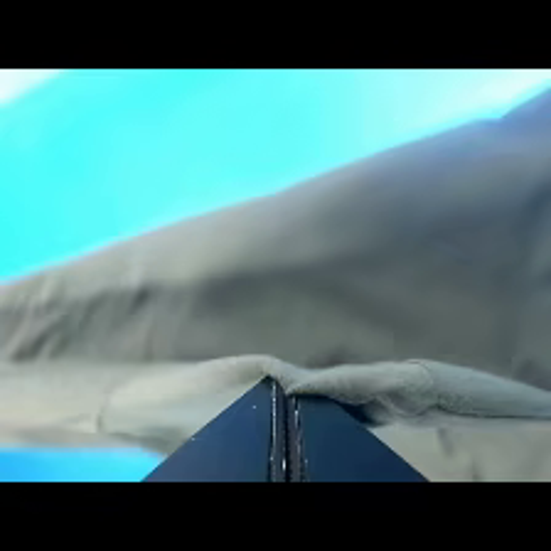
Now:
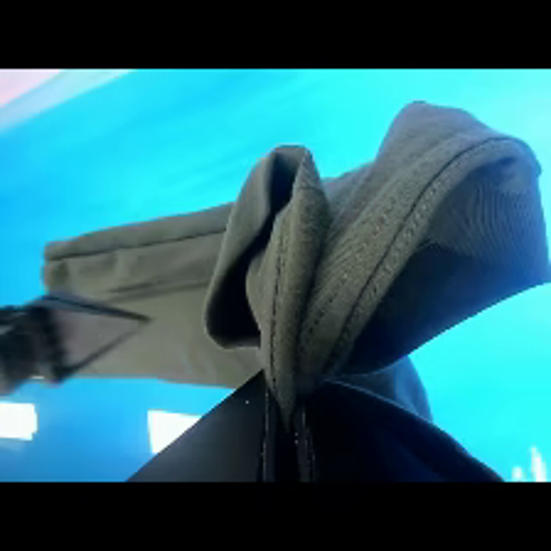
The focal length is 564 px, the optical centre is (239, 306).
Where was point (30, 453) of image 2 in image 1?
out of view
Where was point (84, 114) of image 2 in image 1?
[16, 123]
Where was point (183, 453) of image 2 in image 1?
on the gripper
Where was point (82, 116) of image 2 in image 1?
[13, 126]
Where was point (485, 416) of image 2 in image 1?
out of view
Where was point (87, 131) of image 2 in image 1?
[19, 144]
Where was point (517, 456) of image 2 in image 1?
out of view
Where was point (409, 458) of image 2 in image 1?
on the gripper
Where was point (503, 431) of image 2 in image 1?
out of view
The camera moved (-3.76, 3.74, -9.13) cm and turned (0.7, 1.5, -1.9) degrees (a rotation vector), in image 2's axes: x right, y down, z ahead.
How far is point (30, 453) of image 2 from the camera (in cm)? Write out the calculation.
In image 1: out of view, so can't triangulate
Estimated depth ≈ 67.2 cm
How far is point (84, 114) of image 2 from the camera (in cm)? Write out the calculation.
In image 1: (16, 123)
Lens distortion: small
Corrected for the turn = (16, 123) rotated by (-0.7, -1.5, 1.9) degrees = (6, 121)
Shift in x = 6 - 84 = -78 px
Pixels from centre = 6 - 239 = -233 px
Depth = (focal length · move right - pixels from centre · move ahead) / shift = (564 · (-3.76) - (-233) · (-9.13)) / (-78) = (-2120.64 - 2127.29) / (-78) = -4247.93 / (-78) = 54.5 cm
